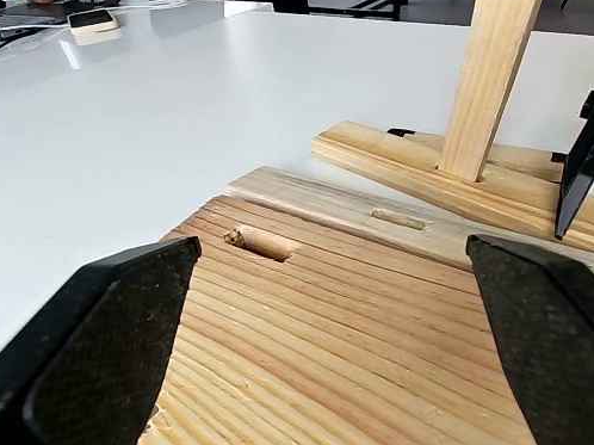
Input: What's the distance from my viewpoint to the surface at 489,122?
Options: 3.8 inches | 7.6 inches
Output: 7.6 inches
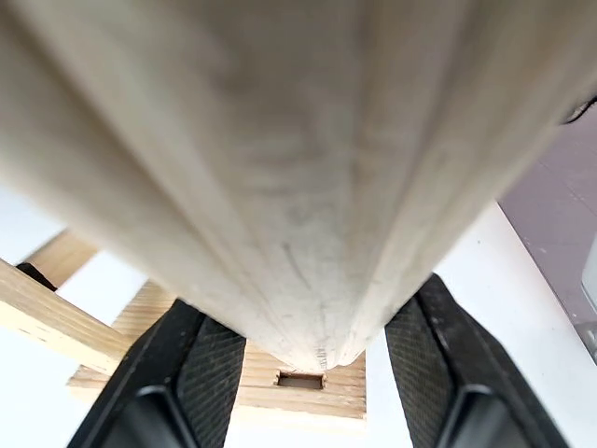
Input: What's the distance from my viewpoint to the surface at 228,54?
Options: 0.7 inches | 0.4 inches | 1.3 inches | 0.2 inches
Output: 1.3 inches
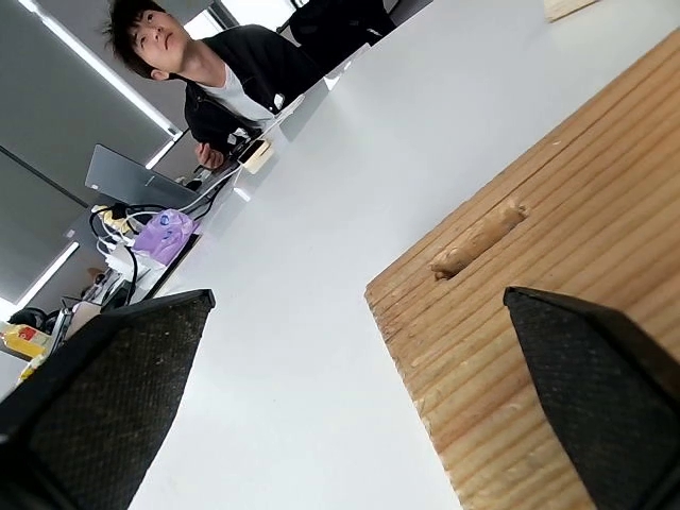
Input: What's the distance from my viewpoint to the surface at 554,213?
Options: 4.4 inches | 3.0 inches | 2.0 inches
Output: 4.4 inches
